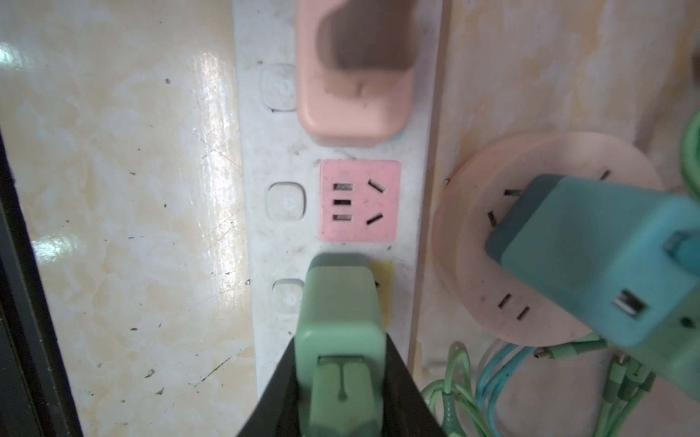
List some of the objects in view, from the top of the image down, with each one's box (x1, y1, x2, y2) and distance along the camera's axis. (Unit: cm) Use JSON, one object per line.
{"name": "white power strip", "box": [233, 0, 442, 394], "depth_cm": 10.0}
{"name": "round pink power strip", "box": [431, 133, 663, 347], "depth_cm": 10.9}
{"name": "green charging cable", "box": [534, 339, 609, 360], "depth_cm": 15.4}
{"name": "blue cable", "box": [477, 343, 536, 437], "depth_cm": 15.3}
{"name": "green charging cable", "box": [421, 349, 494, 437], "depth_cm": 14.6}
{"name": "green charging cable", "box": [594, 355, 656, 437], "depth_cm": 16.7}

